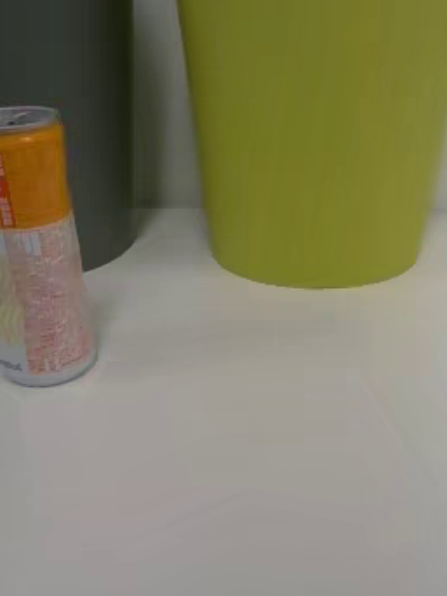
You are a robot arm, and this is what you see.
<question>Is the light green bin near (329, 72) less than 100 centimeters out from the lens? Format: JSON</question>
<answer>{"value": true}</answer>
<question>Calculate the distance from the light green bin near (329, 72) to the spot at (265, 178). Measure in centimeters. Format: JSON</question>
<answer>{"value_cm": 7}</answer>
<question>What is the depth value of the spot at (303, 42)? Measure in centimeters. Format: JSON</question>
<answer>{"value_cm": 40}</answer>
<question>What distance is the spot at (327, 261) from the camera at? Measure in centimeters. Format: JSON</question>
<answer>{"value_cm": 46}</answer>
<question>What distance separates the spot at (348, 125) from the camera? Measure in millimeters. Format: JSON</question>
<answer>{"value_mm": 417}</answer>
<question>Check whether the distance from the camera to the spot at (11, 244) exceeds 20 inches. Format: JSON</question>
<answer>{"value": false}</answer>
